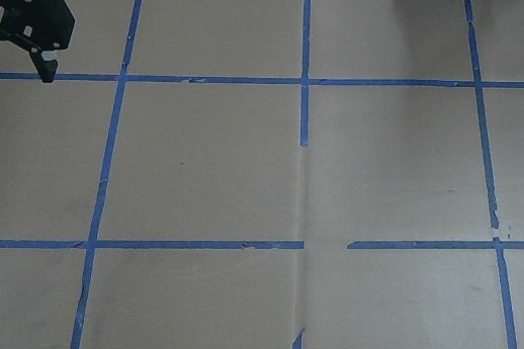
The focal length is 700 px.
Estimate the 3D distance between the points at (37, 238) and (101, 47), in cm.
28.7
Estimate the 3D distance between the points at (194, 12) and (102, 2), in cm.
13.4
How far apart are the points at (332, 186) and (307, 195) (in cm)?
3.5
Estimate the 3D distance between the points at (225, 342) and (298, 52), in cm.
41.0
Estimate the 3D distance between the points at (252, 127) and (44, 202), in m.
0.27
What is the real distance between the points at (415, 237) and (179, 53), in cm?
41.9
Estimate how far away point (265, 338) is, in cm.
79.7
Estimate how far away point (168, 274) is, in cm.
82.8
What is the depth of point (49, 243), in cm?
83.8
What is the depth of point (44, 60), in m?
0.55
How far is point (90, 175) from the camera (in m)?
0.89
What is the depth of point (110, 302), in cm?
80.4
